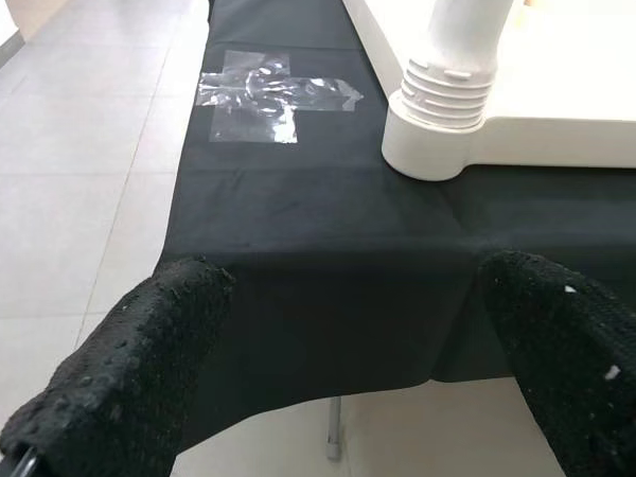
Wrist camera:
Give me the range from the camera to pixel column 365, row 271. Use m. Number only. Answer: 0.217
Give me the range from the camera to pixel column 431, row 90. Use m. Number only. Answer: 0.219
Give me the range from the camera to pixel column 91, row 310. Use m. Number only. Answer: 1.037
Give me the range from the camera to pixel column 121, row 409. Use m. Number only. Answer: 0.059
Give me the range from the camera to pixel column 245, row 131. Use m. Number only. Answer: 0.283
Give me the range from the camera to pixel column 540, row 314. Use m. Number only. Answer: 0.080
